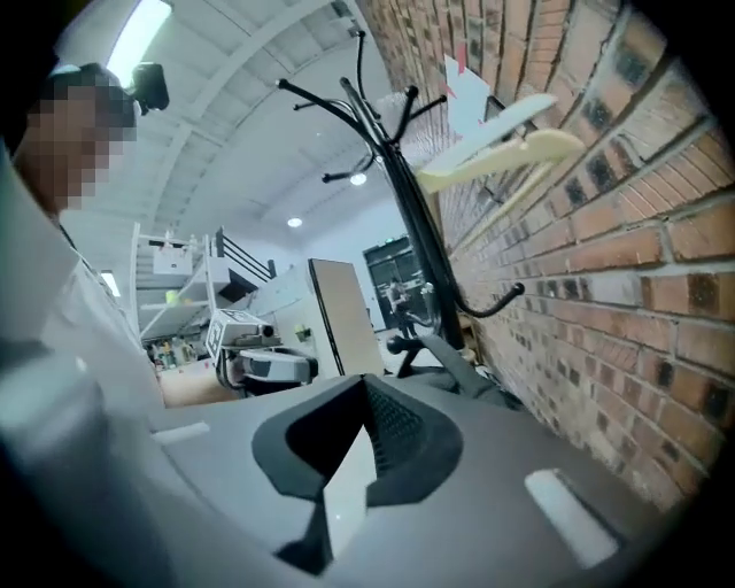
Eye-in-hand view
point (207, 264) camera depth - 41.7 in.
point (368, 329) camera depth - 98.8 in.
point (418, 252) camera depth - 10.3 in.
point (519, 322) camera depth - 23.6 in.
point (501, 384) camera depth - 41.0 in.
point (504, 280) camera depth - 25.9 in.
